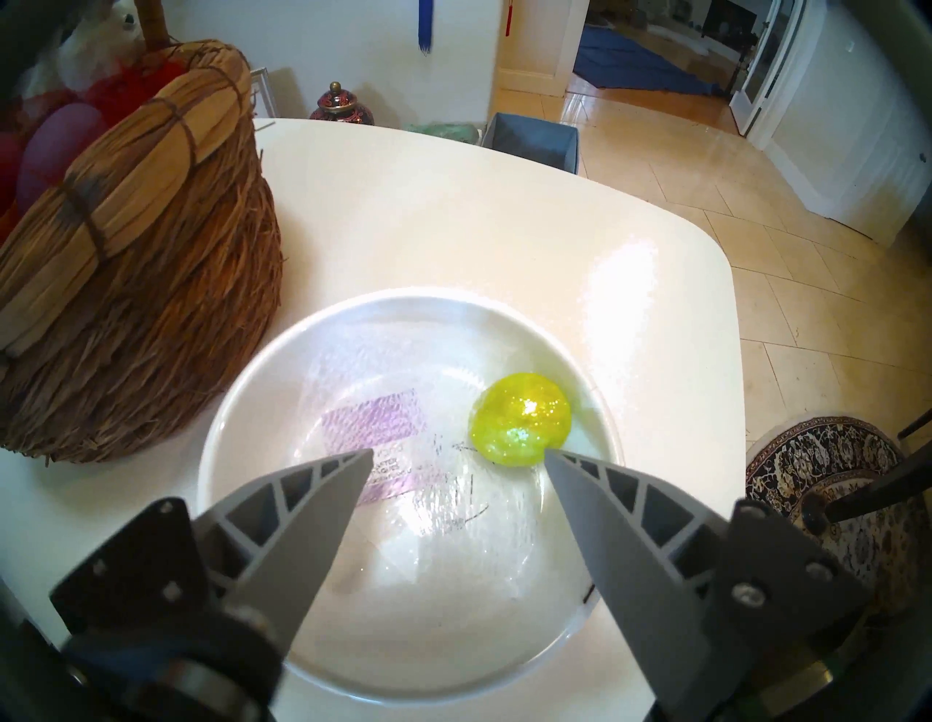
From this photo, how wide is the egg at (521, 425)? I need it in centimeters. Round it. 4 centimeters.
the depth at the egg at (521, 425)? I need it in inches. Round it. 5 inches.
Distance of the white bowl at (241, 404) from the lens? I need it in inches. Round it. 5 inches.
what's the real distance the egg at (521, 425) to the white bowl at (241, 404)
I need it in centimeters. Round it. 10 centimeters.
